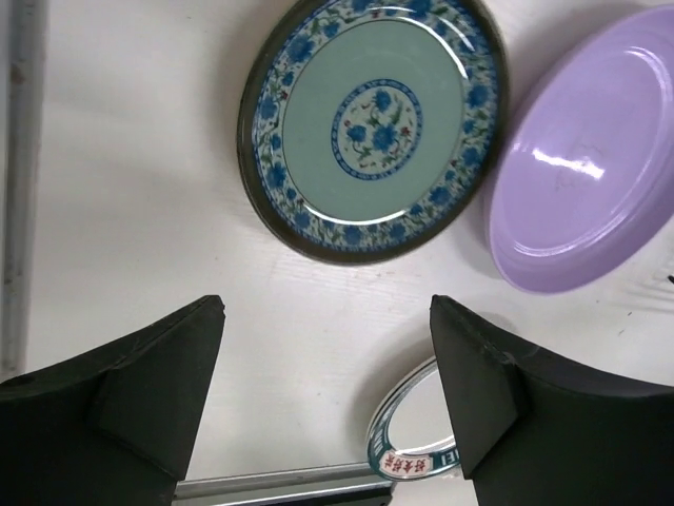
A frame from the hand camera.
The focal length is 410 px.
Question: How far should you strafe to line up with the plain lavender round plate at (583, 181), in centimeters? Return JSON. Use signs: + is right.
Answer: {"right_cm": 18.7}

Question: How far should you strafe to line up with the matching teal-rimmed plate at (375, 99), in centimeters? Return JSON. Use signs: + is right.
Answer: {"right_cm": 2.4}

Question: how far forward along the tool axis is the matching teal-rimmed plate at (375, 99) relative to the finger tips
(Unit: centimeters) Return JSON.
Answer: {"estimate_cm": 11.3}

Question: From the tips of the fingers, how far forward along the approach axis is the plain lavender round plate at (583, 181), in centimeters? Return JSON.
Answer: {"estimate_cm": 15.3}

